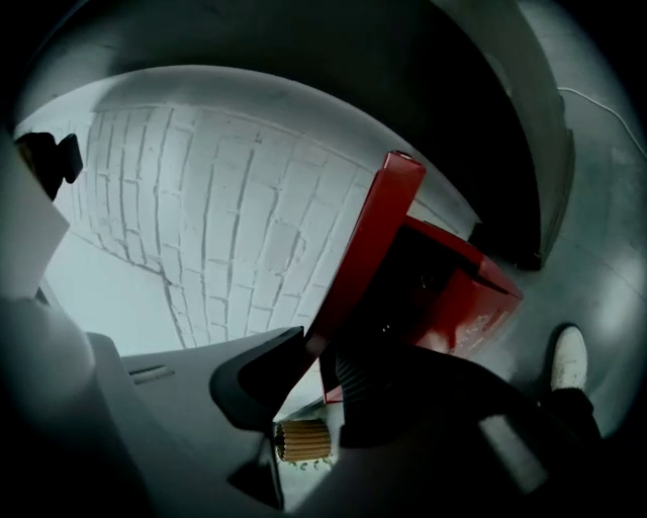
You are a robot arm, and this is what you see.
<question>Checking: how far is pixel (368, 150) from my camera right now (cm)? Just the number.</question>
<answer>23.4</answer>
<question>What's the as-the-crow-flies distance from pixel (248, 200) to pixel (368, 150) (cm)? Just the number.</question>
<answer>23.4</answer>
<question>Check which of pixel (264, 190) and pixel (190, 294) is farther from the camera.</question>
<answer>pixel (190, 294)</answer>
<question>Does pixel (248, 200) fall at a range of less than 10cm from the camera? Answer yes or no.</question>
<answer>No.</answer>
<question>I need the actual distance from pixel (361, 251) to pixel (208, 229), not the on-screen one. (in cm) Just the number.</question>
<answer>31.3</answer>
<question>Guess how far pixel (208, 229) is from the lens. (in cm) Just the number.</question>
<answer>26.0</answer>
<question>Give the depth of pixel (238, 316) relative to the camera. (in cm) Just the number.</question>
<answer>38.1</answer>
